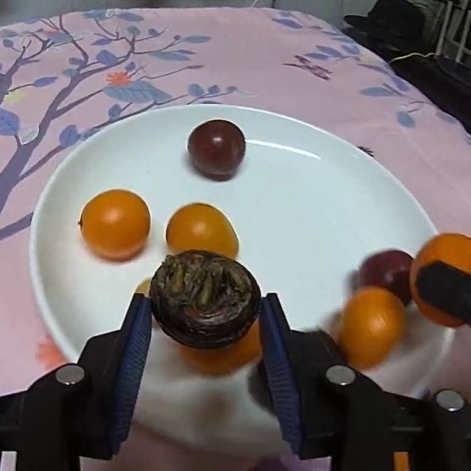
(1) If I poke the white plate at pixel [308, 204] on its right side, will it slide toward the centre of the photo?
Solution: yes
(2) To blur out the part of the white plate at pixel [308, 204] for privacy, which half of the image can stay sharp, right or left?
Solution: left
